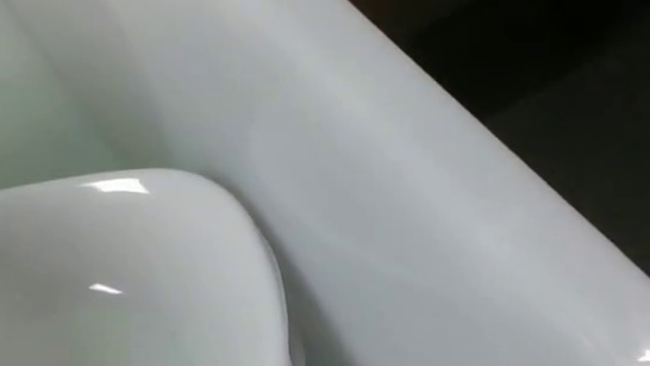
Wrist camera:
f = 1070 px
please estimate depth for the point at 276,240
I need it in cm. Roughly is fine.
Roughly 31 centimetres.

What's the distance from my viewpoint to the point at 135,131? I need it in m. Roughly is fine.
I'd say 0.40 metres.

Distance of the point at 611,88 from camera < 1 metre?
yes

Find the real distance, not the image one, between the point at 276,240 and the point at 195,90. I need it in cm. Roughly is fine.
Roughly 5 centimetres in a straight line.

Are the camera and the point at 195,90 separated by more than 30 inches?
no

